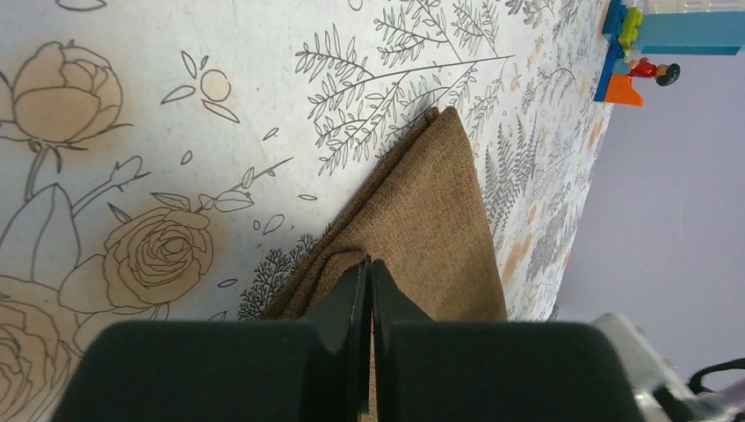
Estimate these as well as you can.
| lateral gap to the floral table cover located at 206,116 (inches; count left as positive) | +1.5 |
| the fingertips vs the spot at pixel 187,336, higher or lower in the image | higher |
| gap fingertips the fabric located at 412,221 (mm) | 31 |
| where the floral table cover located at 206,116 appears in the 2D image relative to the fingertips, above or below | above |
